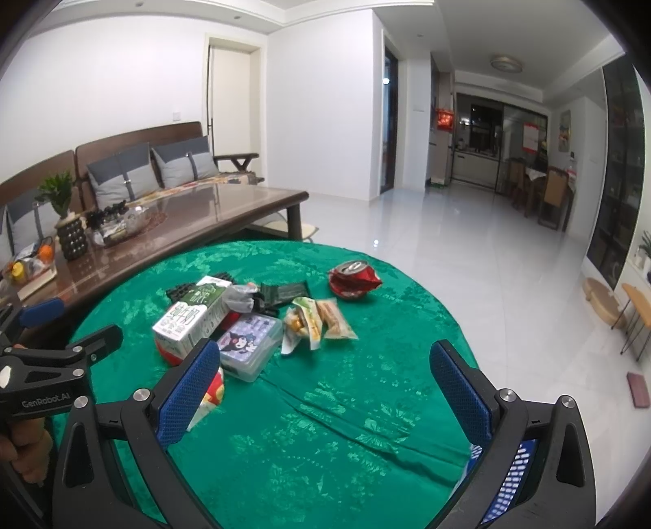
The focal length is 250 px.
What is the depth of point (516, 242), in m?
1.942
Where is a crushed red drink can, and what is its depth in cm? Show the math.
Position in the image: (351, 280)
Endpoints: (332, 291), (372, 267)
Size in the image = sqrt((372 - 332)**2 + (291 - 267)**2) = 47 px
Physical size ~ 7.6 cm
Depth = focal length * physical size / size in the image = 250 * 7.6 / 47 = 40.4 cm
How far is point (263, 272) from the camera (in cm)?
49.1
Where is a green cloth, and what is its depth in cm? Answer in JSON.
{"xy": [344, 434], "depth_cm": 20.4}
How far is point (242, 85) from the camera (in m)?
2.431
